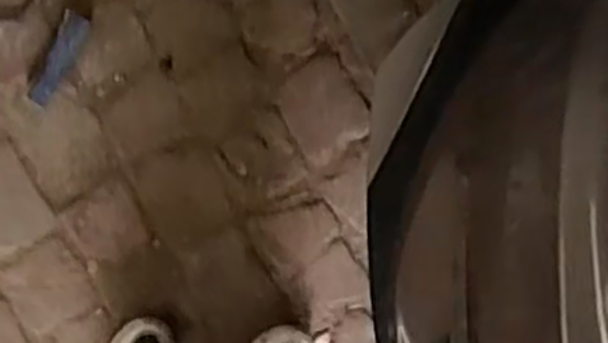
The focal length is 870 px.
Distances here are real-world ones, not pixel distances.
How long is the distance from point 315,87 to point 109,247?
0.371 metres

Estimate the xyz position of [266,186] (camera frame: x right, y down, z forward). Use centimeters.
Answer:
(-5.5, 2.2, 125.1)

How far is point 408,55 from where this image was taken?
934 millimetres

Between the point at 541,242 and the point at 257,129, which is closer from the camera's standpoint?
the point at 541,242

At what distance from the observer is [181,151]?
1.222 m

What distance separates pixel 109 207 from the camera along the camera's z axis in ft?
3.947

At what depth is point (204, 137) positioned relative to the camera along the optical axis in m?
1.237

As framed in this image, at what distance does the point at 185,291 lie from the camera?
47.74 inches

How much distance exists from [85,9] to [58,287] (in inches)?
15.43

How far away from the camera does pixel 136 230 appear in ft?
3.961

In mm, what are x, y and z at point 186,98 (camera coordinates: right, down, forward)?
(-168, -104, 1240)

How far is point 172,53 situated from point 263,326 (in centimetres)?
40.9

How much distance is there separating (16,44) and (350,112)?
481 millimetres

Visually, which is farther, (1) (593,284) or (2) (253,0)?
(2) (253,0)

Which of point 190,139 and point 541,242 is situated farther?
point 190,139

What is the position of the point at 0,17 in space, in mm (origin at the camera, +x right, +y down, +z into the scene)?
(-418, -214, 1175)

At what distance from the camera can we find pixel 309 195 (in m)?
1.265

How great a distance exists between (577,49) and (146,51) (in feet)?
2.371

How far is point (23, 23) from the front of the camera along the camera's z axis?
1.184 metres

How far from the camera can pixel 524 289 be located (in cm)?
61.4

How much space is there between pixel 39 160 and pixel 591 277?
0.824 m
